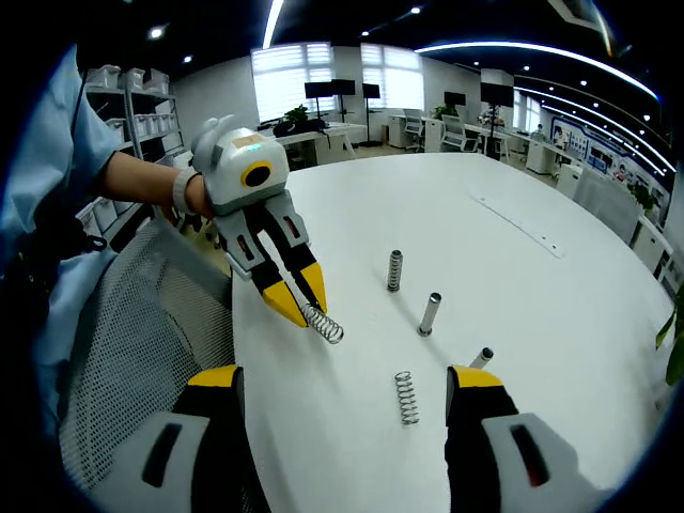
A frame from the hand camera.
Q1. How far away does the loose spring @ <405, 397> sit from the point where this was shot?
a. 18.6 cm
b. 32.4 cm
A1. a

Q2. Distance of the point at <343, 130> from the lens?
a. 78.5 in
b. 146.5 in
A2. a

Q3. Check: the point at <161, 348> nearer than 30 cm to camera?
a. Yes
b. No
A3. a

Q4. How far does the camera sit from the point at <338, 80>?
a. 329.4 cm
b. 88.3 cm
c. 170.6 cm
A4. a

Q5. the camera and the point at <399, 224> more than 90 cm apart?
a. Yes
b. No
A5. b

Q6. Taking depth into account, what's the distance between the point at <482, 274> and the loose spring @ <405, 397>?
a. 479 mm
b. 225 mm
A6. b

